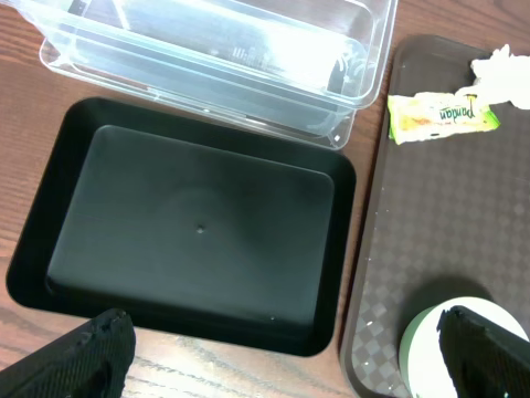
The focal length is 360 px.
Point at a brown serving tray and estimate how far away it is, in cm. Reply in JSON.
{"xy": [464, 236], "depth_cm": 38.1}
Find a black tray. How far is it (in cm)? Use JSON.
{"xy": [184, 232], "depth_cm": 34.2}
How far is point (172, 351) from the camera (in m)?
0.319
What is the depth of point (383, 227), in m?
0.371
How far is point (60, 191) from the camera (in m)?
0.320
